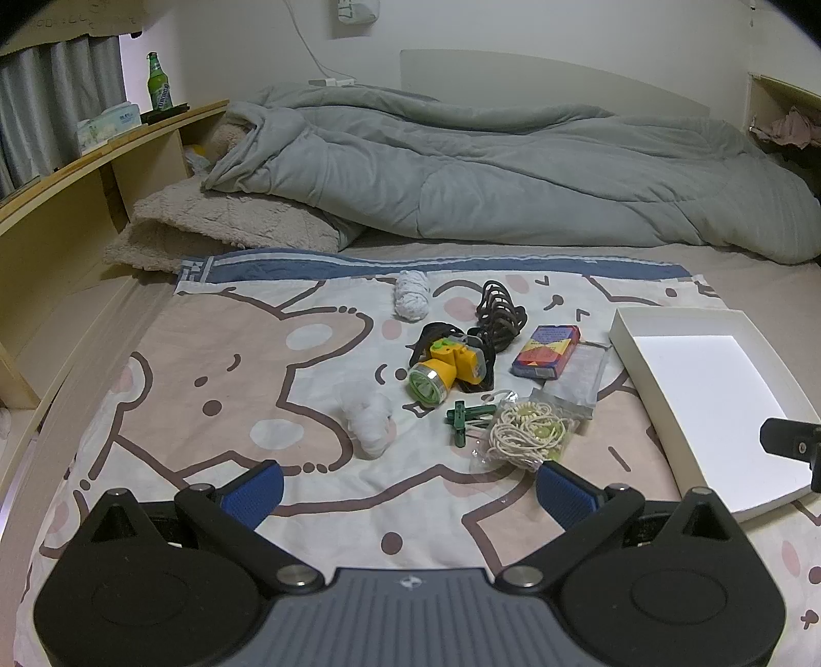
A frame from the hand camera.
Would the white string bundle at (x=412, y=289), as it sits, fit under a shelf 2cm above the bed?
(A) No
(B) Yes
A
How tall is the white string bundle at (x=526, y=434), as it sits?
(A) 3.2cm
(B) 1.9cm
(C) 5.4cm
A
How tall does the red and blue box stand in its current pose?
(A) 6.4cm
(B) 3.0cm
B
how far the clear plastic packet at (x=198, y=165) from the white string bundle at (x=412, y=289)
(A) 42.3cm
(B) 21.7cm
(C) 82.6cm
C
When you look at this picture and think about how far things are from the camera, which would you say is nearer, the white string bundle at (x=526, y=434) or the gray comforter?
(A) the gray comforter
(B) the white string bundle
B
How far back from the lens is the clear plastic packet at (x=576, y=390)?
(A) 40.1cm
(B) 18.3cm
A
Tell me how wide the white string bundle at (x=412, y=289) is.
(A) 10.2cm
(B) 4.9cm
B
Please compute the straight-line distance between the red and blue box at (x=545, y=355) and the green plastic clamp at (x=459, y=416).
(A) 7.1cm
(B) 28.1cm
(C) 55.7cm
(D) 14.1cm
D
